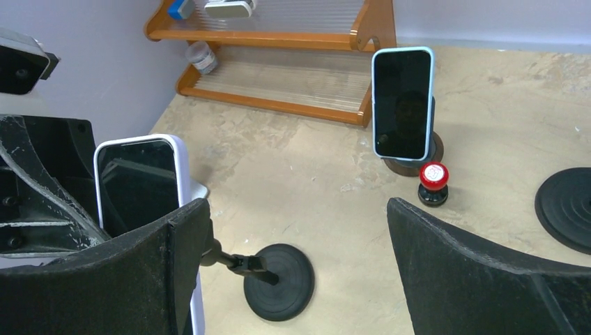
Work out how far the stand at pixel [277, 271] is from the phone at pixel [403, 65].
0.336 meters
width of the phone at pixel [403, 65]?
0.074 meters
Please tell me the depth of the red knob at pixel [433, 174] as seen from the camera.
0.385 meters
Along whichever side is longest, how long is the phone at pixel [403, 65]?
0.150 meters
